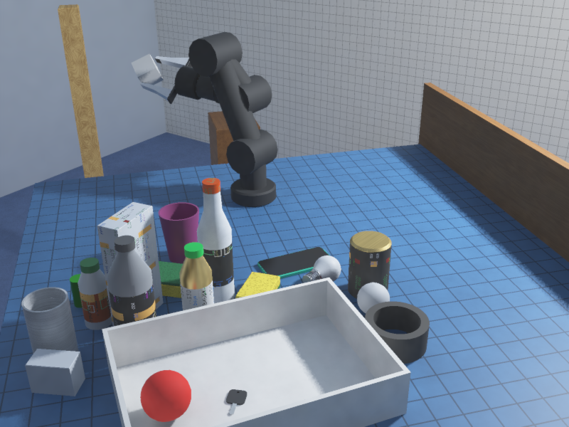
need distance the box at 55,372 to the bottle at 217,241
Roughly 0.33 m.
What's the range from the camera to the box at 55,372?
Roughly 0.93 m.
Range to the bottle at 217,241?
Roughly 1.09 m.
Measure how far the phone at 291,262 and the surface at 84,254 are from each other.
Roughly 0.43 m.
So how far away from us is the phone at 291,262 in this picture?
Roughly 1.26 m.
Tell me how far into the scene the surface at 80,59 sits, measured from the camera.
Roughly 2.37 m.
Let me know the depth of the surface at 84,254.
Roughly 1.31 m.
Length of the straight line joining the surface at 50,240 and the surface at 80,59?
Roughly 1.22 m.
